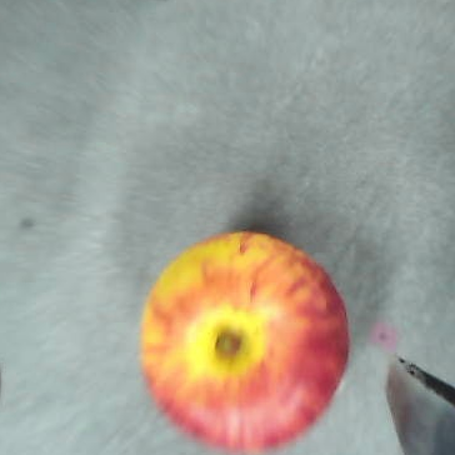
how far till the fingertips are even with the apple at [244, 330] 4 centimeters
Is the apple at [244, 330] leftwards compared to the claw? no
